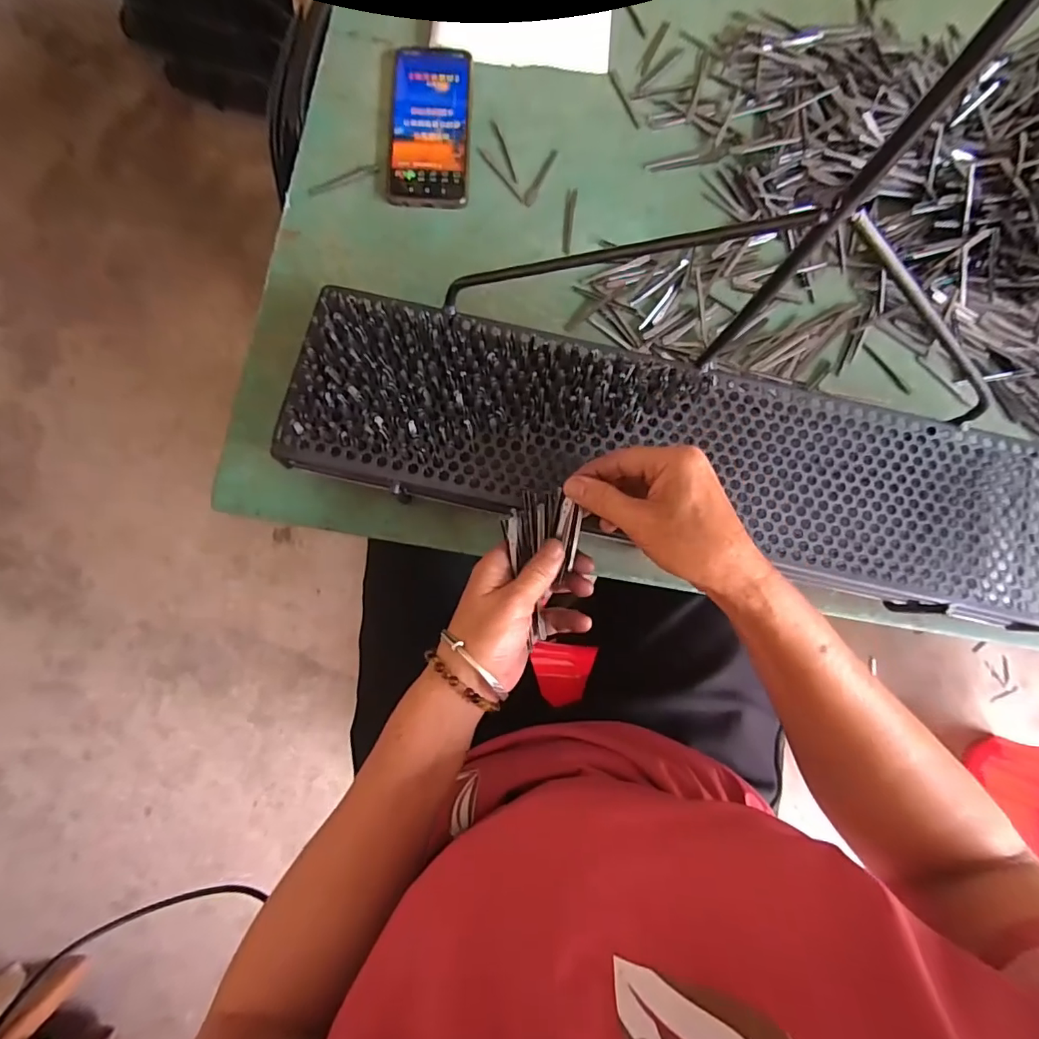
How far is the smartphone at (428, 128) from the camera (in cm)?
47.9
